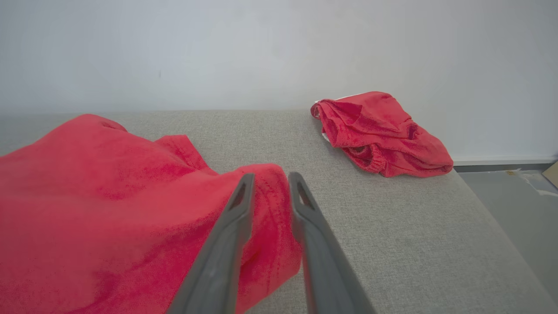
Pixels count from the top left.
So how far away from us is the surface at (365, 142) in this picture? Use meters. Approximately 0.241 meters.
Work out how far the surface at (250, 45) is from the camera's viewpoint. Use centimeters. The surface at (250, 45) sits about 41.2 centimeters away.
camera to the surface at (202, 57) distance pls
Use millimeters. It's 419 millimeters away.
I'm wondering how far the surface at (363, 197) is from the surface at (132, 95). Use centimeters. Somewhere around 51.0 centimeters.
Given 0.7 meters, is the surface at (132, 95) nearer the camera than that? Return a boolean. True
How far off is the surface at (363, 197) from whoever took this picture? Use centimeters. Looks like 23.3 centimeters.
